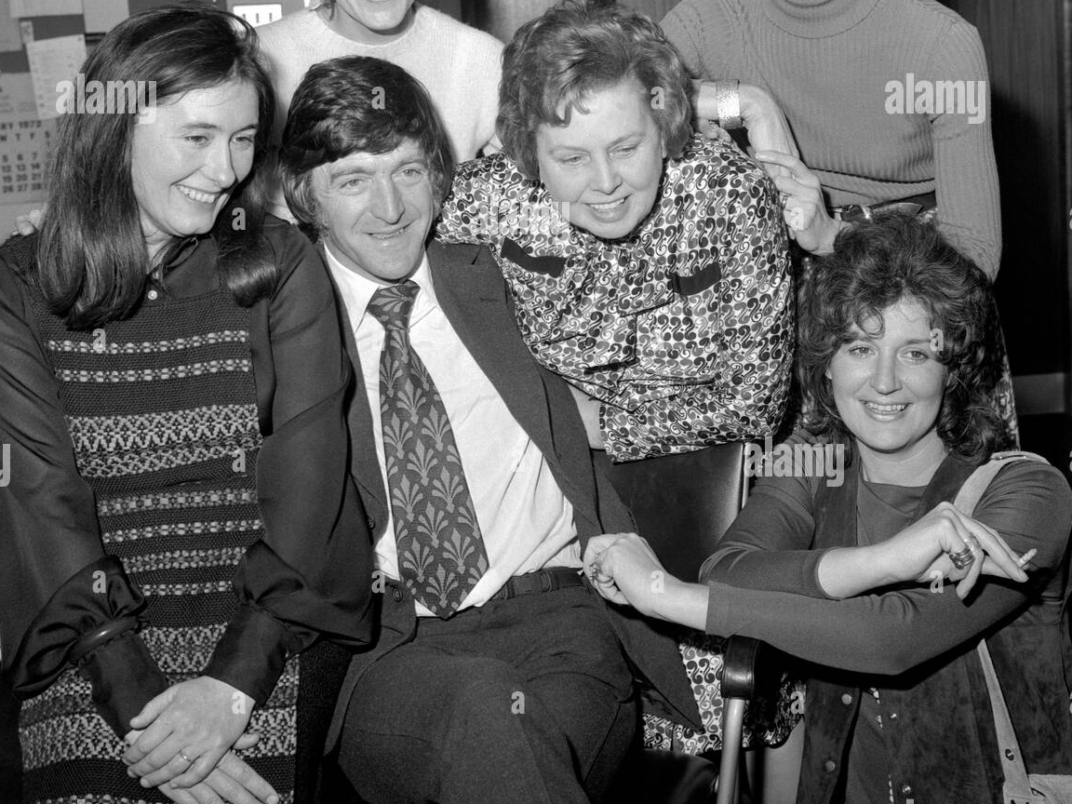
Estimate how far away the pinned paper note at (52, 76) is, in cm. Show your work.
Edges: (55, 37), (55, 117)
True size ≈ 28.4 cm
Apparent size = 117 − 37 = 80 px
Focal length ≈ 1320 px
Distance from the camera = focal length × true size / apparent size = 1320 × 28.4 / 80 = 468.6 cm
